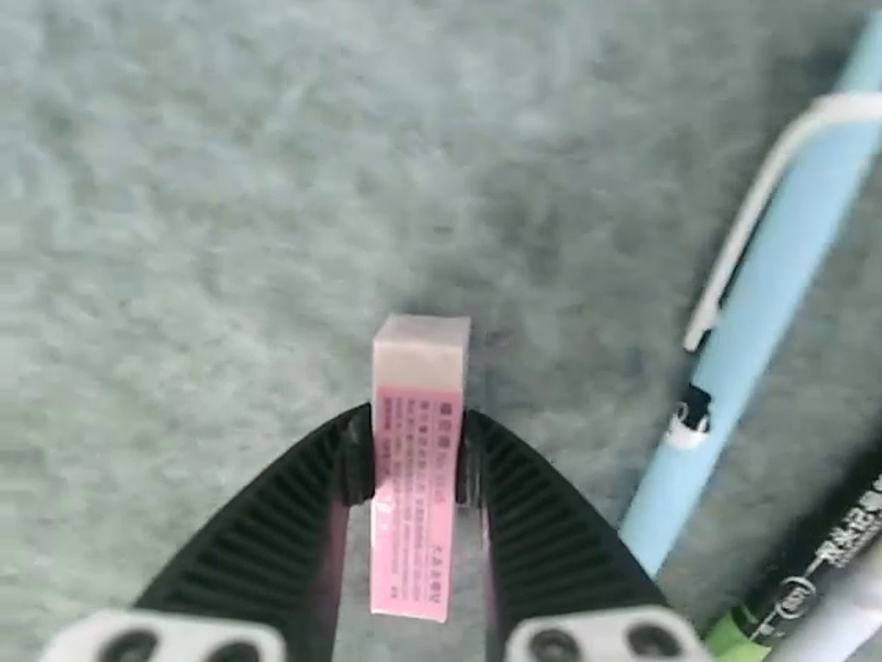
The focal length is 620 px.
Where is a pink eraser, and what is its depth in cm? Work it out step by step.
Location: (418, 367)
Opposite edges: (375, 463), (455, 469)
Size in pixels = √((455 − 375)² + (469 − 463)²) = 80 px
Physical size ≈ 1.5 cm
Distance from the camera = focal length × physical size / size in pixels = 620 × 1.5 / 80 = 11.6 cm
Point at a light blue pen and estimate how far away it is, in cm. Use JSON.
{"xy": [772, 316], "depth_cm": 11.2}
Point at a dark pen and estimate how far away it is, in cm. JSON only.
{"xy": [813, 566], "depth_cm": 13.6}
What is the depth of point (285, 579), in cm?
8.5
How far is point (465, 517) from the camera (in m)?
0.143
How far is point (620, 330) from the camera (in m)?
0.124
